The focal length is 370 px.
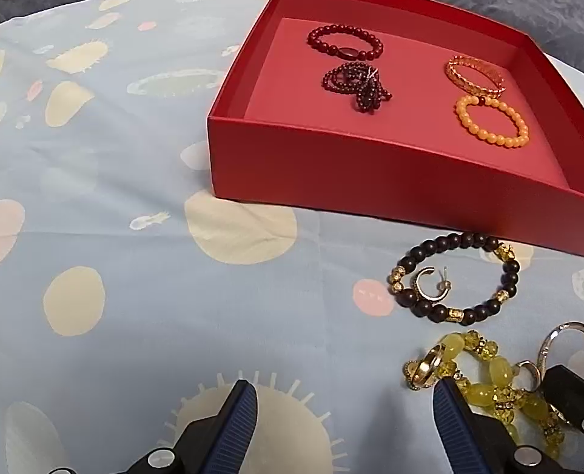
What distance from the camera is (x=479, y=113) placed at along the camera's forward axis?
0.26m

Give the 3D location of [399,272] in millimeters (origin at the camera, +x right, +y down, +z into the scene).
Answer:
(49, 16, 164)

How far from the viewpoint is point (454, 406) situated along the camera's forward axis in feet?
0.30

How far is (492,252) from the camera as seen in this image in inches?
7.17

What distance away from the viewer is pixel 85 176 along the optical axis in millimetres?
188

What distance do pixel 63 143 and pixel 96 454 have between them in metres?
0.18

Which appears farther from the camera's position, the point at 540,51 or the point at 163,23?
the point at 163,23

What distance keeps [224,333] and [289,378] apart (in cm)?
3.2

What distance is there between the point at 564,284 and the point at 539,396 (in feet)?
0.26

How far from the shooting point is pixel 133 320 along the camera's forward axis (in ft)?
0.48

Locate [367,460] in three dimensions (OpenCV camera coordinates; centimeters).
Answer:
(2.7, 8.5, 12.2)

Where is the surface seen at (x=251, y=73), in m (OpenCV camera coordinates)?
(-0.028, -0.104, 0.221)

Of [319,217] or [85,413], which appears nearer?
[85,413]

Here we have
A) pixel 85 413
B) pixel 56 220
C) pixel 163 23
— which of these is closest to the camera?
pixel 85 413

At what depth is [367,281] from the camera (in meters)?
0.17

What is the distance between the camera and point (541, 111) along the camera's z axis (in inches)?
10.28

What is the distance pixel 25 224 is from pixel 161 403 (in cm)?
12.9

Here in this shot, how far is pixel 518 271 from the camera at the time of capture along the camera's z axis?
0.567 ft

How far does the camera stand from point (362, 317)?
155mm

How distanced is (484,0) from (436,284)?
88.4cm

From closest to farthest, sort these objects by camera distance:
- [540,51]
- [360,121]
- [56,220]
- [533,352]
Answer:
[533,352], [56,220], [360,121], [540,51]

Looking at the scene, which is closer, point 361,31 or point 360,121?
point 360,121
